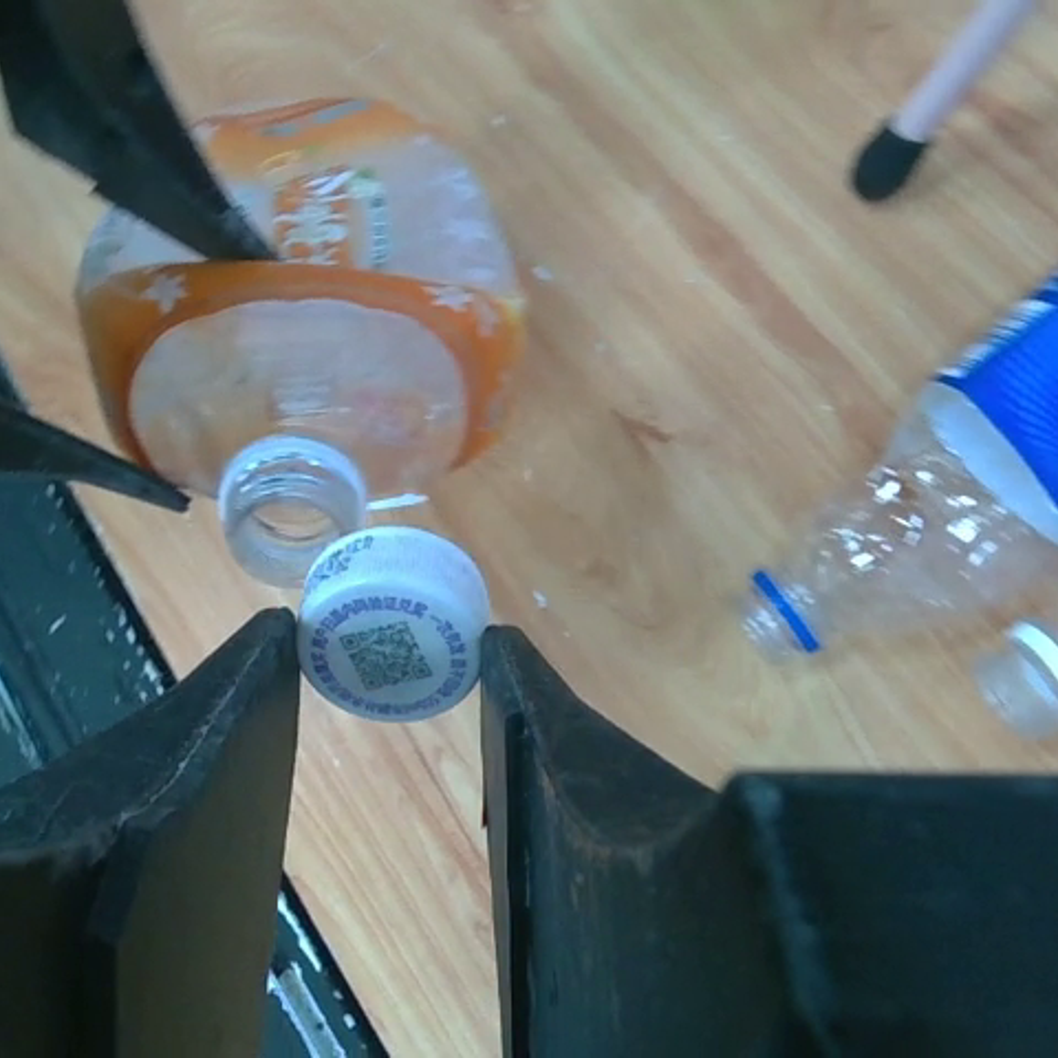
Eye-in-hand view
> Printing this photo line by line beginning at the top, would the white cap at (393,624) start printing later than the orange bottle at (307,331)?
yes
> If you stood in front of the camera facing into its lens, which hand would be on the side of the orange bottle at (307,331): right or left?
right
> Advising a photographer using on-camera flash on two matching objects: which risks being overexposed, the white cap at (393,624) or the orange bottle at (307,331)?
the white cap
> Of the left or right border of the picture, which does the orange bottle at (307,331) sit nearer to?
left
